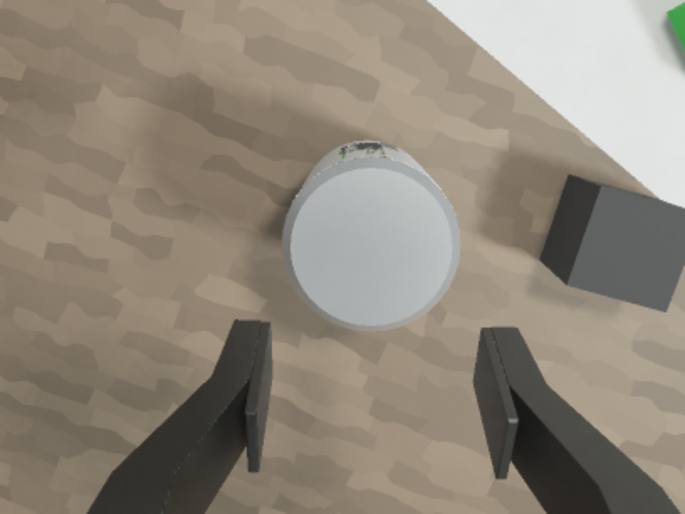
1. Say which is nearer to the lens: the spot at [22, 481] or the spot at [400, 241]. Answer in a sentence.
The spot at [400, 241] is nearer.
2. what is distance of the block seen at [618, 242] to the camera
Tell me briefly.
Estimated at 33 cm.
3. Tell me how far into the scene the can seen at [370, 239] sits, measured from the camera. Tell me briefly.
27 cm, roughly.
4. I'm trying to figure out if the spot at [358, 165] or the spot at [264, 22] is closer to the camera. Which? Tell me briefly.
Closer: the spot at [358, 165]
5. depth of the spot at [462, 167]
Tell me briefly.
Roughly 38 cm.
6. If I'm looking through this camera, how far away is the spot at [259, 131]? Answer in a sentence.
The depth is 37 cm.
